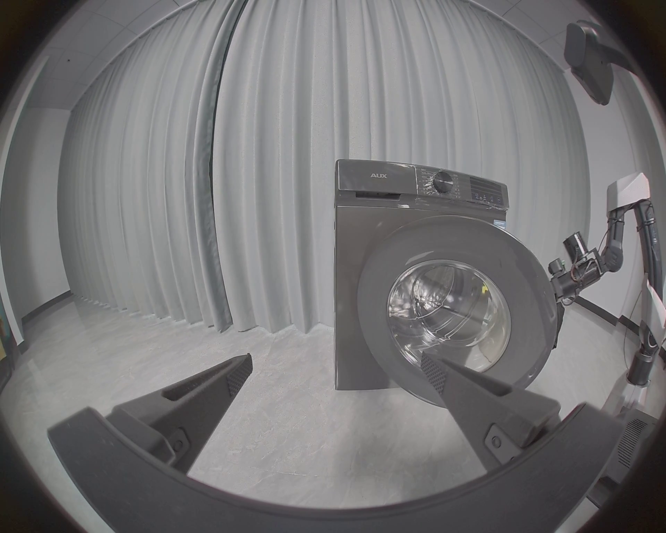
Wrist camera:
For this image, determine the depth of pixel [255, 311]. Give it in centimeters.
Roughly 107.6 cm.
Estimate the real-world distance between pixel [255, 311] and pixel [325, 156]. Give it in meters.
Roughly 0.986 m.
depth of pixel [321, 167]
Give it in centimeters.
Roughly 86.2 cm.
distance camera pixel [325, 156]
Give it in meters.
Roughly 0.832 m.
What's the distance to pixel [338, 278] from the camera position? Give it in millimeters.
Roughly 521 mm.
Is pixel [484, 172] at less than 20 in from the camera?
Nope.
